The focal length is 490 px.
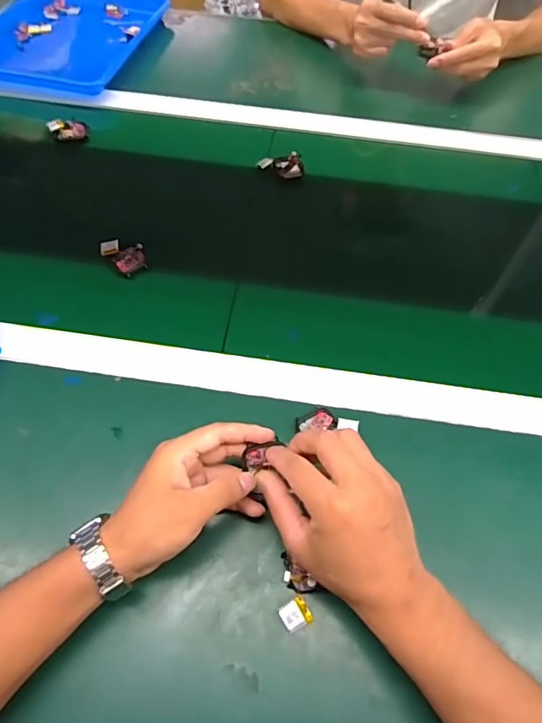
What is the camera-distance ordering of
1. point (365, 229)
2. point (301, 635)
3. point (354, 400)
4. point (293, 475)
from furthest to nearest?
point (365, 229) > point (354, 400) > point (301, 635) > point (293, 475)

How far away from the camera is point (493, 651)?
0.313m

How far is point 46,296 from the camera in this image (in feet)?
1.693

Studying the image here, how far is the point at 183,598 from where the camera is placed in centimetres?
37.9

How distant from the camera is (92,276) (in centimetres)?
53.2

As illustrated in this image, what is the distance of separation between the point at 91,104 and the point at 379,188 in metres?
0.655

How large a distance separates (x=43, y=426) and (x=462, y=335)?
47.0cm

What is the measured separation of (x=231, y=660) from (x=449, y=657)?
15.5cm

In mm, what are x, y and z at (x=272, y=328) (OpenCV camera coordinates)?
(2, -45, 645)

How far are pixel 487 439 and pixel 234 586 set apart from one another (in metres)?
0.260

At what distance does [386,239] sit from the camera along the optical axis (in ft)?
3.822

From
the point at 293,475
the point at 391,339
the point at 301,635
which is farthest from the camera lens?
the point at 391,339

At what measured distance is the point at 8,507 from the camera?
0.408m

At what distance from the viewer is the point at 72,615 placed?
1.091ft

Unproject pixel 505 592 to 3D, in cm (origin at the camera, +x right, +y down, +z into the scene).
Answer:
(18.6, 18.3, 38.9)

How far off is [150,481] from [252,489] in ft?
0.257

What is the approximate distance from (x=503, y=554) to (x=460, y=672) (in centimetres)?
13.4

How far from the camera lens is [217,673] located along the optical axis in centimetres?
35.7

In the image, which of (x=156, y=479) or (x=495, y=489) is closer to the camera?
(x=156, y=479)

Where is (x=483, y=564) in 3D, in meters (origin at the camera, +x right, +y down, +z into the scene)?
(0.174, 0.166, 0.400)

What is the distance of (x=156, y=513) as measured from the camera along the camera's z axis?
0.338 metres

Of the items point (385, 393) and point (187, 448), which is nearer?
point (187, 448)

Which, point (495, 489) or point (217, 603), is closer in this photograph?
point (217, 603)
